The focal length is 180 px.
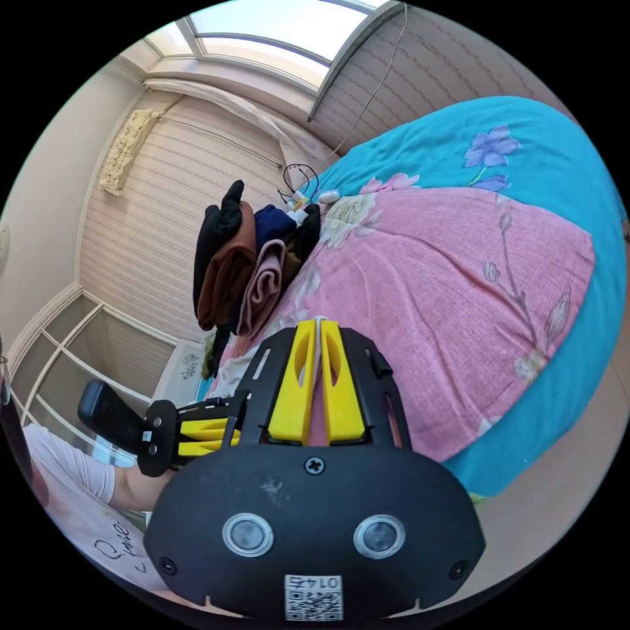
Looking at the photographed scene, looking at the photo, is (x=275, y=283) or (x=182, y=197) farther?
(x=182, y=197)

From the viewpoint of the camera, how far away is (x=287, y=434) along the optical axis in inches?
2.28

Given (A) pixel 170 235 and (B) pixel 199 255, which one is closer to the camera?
(B) pixel 199 255

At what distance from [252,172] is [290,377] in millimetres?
2126

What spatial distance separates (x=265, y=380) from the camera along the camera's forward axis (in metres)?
0.077

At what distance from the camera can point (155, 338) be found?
1.996 m

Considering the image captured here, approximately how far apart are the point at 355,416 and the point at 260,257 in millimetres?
447

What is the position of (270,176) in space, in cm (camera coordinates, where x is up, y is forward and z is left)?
(147.2, 149.2, 47.5)

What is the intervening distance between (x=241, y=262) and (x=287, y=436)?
452 millimetres

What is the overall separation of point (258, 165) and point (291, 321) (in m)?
1.954

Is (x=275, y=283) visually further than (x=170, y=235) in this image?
No

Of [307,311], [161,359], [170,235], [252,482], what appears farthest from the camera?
[161,359]

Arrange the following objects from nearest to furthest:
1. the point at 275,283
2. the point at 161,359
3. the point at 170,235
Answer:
1. the point at 275,283
2. the point at 170,235
3. the point at 161,359

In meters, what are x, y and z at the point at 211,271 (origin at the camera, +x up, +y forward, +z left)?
(0.129, 0.412, 0.266)

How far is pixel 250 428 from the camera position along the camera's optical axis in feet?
0.192

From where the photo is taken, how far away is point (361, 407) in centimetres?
6.6

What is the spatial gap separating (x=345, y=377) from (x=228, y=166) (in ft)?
7.196

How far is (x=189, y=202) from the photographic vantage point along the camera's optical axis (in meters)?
1.341

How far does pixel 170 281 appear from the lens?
163.0 centimetres

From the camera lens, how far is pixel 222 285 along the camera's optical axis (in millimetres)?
447

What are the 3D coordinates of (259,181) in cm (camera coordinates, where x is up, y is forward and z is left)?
(142.0, 149.1, 58.0)

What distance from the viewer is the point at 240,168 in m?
1.367

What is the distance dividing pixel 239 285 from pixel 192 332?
228.0 centimetres
